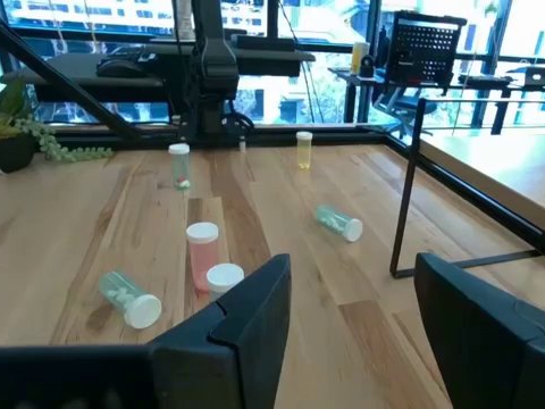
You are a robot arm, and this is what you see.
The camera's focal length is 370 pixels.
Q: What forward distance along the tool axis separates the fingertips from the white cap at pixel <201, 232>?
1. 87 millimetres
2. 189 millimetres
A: 2
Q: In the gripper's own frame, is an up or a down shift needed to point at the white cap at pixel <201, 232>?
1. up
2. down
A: 2
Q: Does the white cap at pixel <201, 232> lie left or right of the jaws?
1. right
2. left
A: 2
